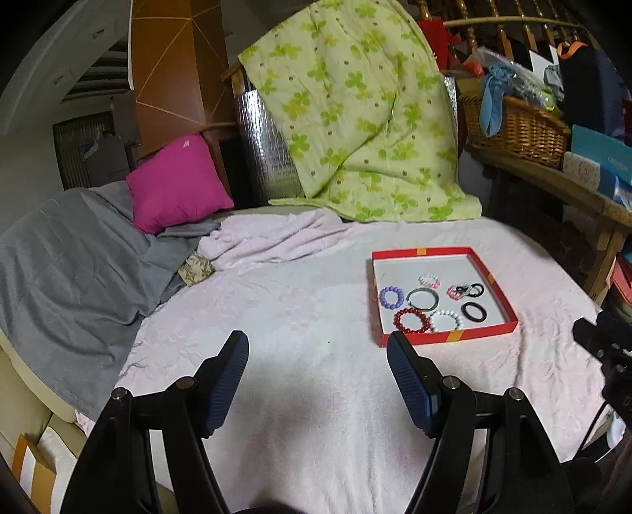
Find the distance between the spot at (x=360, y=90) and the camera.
779 mm
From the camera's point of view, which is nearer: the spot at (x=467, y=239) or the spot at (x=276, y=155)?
The spot at (x=467, y=239)
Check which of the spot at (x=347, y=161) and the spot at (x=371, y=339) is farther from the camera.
The spot at (x=347, y=161)
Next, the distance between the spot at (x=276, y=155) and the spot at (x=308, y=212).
517 mm
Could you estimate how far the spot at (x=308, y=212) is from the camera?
727 mm
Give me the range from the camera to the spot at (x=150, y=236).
675 mm
